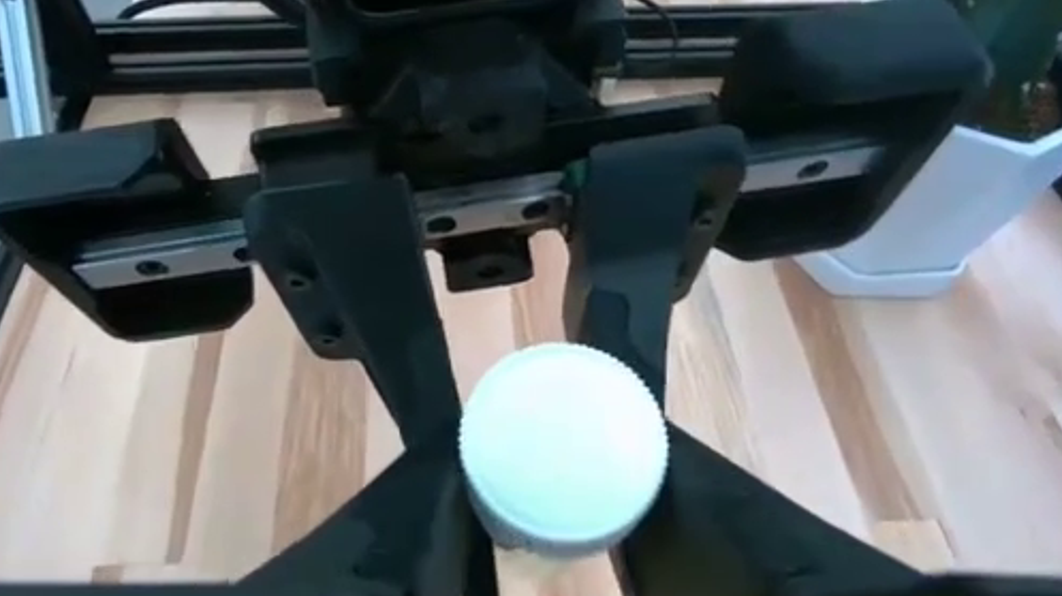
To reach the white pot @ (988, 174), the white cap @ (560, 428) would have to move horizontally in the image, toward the right.
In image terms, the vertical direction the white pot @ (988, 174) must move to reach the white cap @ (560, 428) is down.
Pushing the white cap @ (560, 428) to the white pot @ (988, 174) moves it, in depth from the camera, farther
